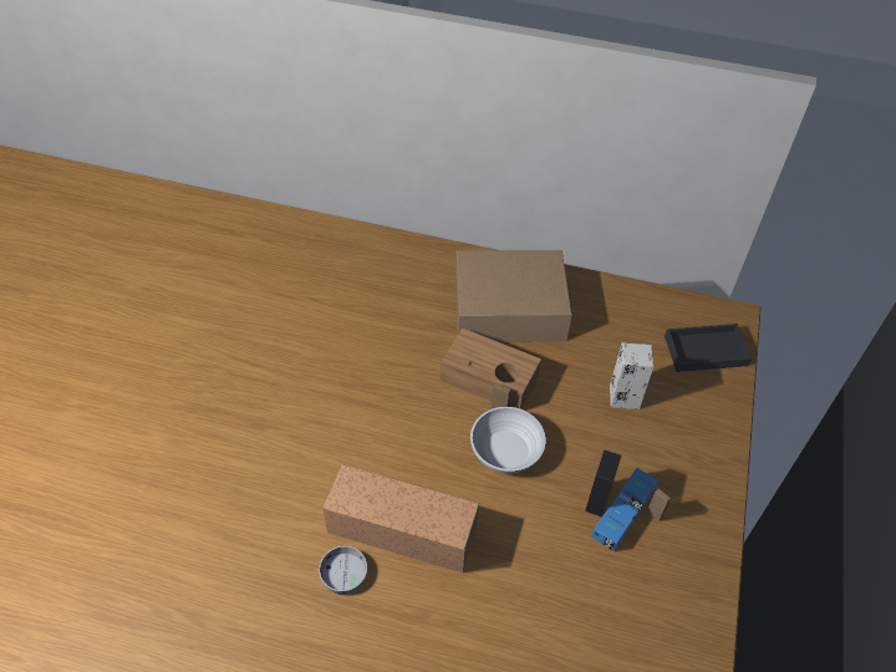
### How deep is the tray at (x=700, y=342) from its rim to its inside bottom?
1.3 cm.

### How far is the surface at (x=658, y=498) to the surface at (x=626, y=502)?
4.0 cm.

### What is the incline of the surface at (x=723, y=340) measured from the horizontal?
0°.

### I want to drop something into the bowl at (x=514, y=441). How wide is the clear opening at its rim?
8.7 cm.

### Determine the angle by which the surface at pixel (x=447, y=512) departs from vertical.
90°.

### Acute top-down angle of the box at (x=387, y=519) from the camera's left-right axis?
17°.

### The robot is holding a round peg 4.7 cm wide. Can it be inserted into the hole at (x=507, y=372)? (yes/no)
No.

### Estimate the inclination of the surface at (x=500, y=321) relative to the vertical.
1°.

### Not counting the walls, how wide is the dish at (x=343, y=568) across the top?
5.2 cm.

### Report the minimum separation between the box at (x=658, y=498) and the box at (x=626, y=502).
0.6 cm.

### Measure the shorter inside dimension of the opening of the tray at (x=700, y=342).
5.5 cm.

